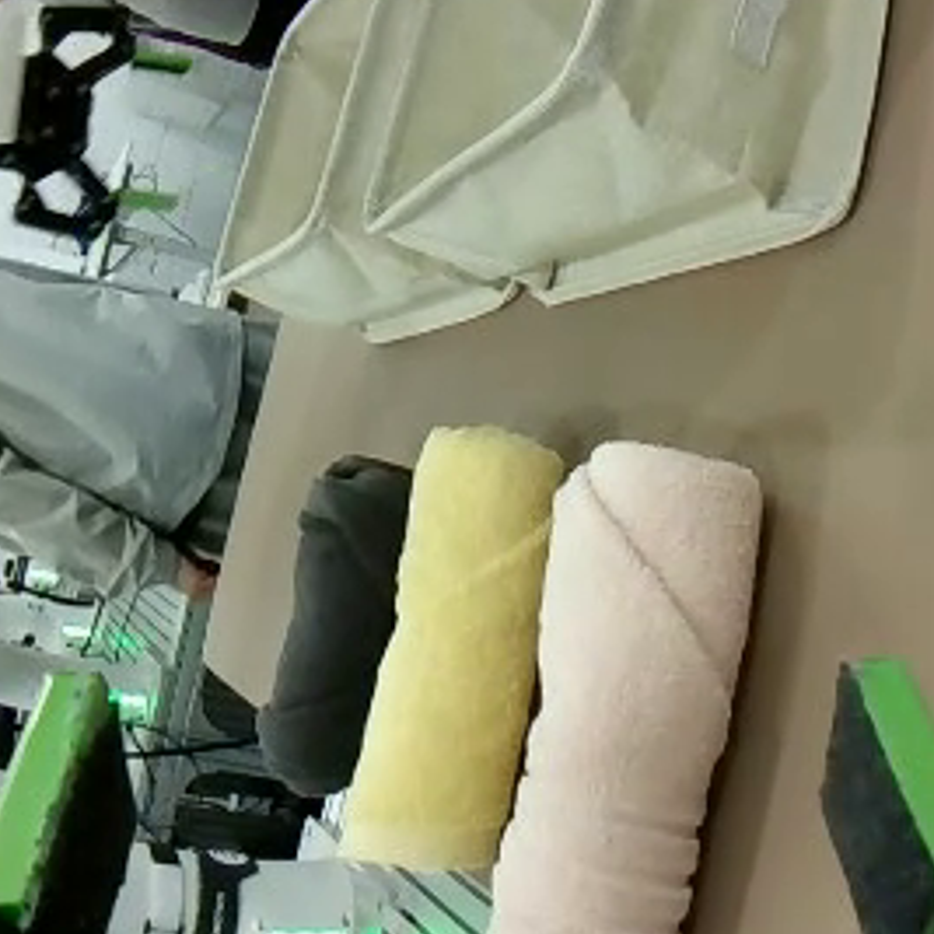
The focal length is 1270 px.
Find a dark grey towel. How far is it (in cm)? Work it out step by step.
Position in the image: (355, 505)
Edges: (302, 791), (370, 458)
Apparent span = √((370 - 302)² + (791 - 458)²) = 340 px
Physical span ≈ 20.8 cm
Distance from the camera = focal length × physical span / apparent span = 1270 × 20.8 / 340 = 77.7 cm
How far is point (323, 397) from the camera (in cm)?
108.8
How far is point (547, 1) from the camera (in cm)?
74.2
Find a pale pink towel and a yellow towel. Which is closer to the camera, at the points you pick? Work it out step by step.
Pale pink towel: pixel (652, 557), depth ≈ 45.8 cm
Yellow towel: pixel (442, 750), depth ≈ 58.0 cm
Comparison: 45.8 < 58.0
Closer: pale pink towel
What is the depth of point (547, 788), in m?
0.462
